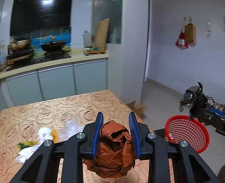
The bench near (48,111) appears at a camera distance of 40.5 centimetres.
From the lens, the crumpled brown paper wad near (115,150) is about 9.4 centimetres away.
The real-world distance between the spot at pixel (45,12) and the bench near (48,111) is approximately 128.5 centimetres.
